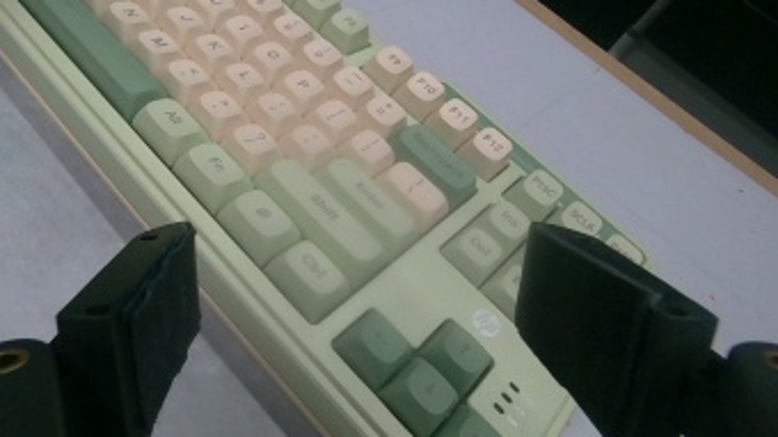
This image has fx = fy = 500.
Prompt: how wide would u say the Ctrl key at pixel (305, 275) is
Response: 2.2 centimetres.

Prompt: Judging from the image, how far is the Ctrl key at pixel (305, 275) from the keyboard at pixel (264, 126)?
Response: 6.5 centimetres.

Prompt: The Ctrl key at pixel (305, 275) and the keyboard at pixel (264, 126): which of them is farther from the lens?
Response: The keyboard.

